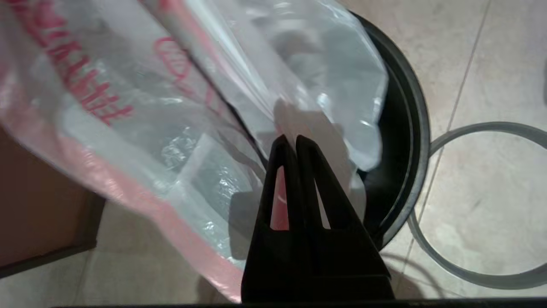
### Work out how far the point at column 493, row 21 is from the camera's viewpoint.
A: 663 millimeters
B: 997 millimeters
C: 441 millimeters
C

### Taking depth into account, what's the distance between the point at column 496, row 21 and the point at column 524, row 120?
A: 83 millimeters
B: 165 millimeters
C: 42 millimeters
B

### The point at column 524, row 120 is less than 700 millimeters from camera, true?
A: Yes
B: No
A

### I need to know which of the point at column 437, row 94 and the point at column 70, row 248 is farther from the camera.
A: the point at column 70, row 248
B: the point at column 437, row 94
A

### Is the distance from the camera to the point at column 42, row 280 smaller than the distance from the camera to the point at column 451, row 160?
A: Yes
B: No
B

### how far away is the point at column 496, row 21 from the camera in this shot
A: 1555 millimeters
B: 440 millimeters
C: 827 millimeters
B

